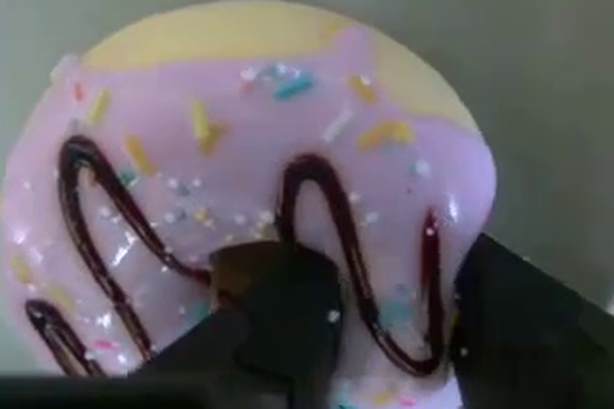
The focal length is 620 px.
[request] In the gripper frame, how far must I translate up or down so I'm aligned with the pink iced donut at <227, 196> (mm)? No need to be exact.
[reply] 18 millimeters up
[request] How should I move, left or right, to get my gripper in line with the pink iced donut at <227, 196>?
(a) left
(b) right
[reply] a
